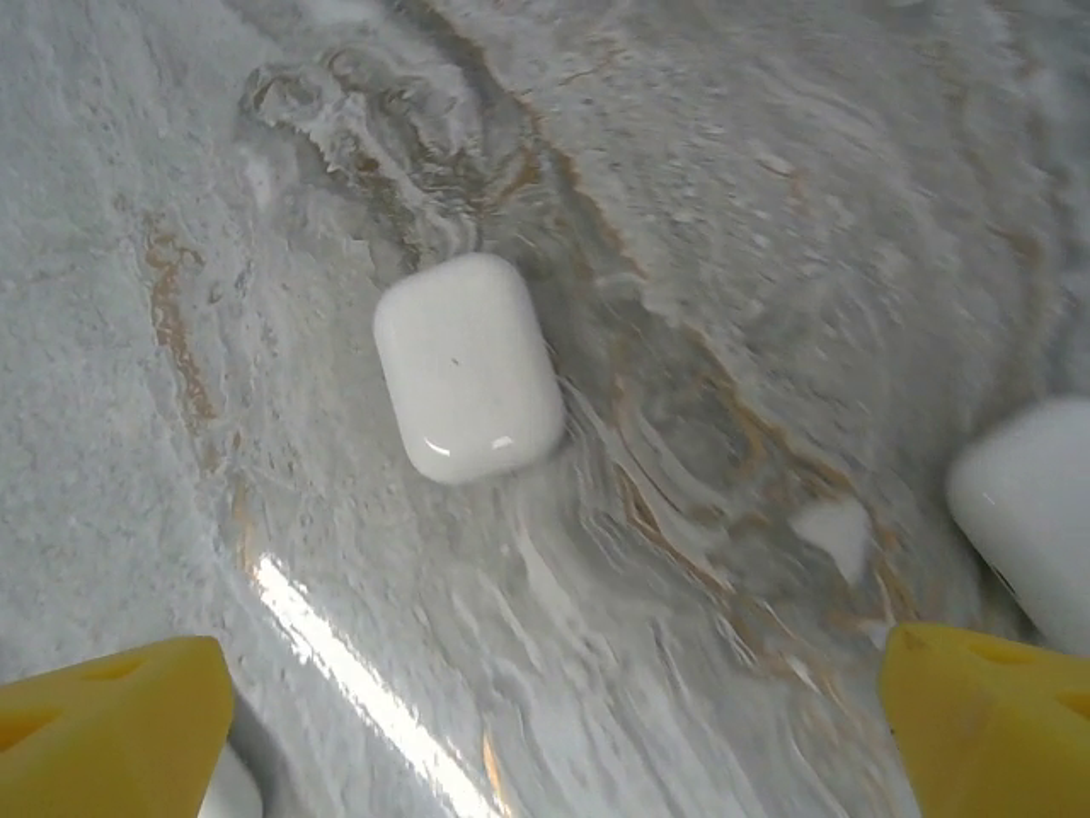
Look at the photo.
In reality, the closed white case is 4 centimetres wide.
